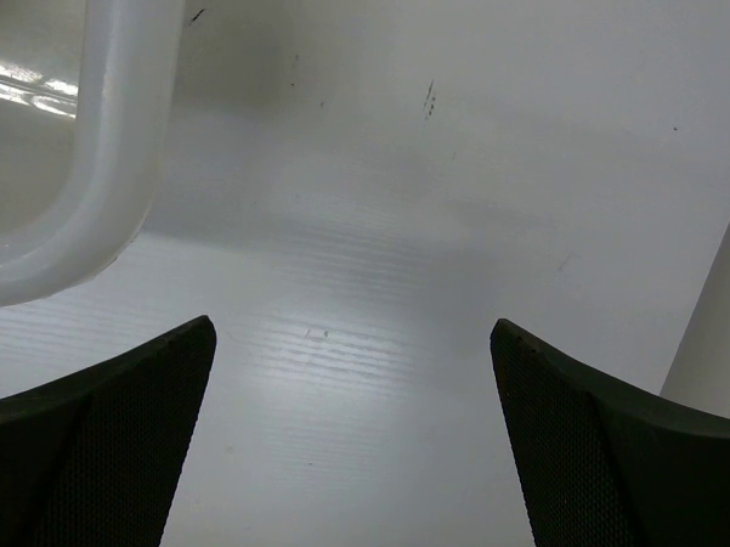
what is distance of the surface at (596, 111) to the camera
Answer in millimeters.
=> It's 269 millimeters away.
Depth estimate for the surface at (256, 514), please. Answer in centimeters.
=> 29.5 centimeters from the camera.
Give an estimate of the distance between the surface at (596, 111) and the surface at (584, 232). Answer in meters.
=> approx 0.071 meters
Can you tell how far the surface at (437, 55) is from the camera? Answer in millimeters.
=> Estimated at 240 millimeters.
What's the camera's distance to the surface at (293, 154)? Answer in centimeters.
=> About 23.8 centimeters.
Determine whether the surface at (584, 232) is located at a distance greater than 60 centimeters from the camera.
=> no
